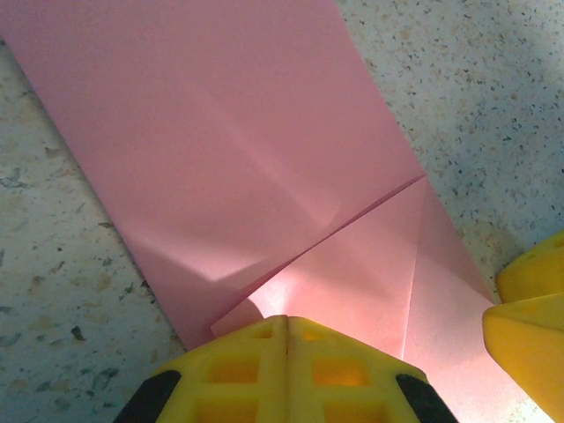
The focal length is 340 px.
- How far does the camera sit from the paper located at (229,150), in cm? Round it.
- It's about 10 cm away.
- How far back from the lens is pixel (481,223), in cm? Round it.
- 13 cm or so.
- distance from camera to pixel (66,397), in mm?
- About 75 mm.
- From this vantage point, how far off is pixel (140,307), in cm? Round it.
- I'd say 8 cm.
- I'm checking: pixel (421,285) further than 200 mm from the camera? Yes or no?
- no
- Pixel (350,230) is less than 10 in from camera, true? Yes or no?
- yes
